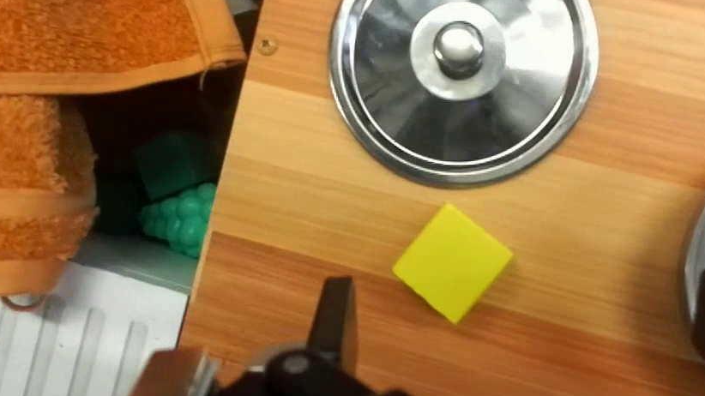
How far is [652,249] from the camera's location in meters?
0.238

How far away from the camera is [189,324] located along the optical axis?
0.270 metres

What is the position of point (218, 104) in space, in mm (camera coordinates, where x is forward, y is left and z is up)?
(335, 67, 47)

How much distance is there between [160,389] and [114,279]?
18.4 cm

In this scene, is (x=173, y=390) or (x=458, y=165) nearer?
(x=173, y=390)

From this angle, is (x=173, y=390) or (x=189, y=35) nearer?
(x=173, y=390)

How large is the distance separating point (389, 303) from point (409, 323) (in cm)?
1.2

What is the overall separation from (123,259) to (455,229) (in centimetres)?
15.6

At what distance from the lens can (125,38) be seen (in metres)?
0.288

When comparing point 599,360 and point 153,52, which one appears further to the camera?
point 153,52

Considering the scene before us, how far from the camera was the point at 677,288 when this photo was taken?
0.771ft

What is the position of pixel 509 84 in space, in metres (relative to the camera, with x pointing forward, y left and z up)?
(0.249, -0.063, 0.045)

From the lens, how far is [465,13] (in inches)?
10.01

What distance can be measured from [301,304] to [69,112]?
126 millimetres

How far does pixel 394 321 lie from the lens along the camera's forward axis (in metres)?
0.259

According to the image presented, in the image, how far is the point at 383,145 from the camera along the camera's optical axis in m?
0.259

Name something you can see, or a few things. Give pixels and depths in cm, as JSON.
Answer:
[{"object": "lid", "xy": [465, 59], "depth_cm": 25.0}, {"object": "table", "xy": [610, 210], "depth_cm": 24.3}, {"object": "yellow block", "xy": [452, 262], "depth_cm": 23.2}]

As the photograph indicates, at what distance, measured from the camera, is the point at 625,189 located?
0.242 metres
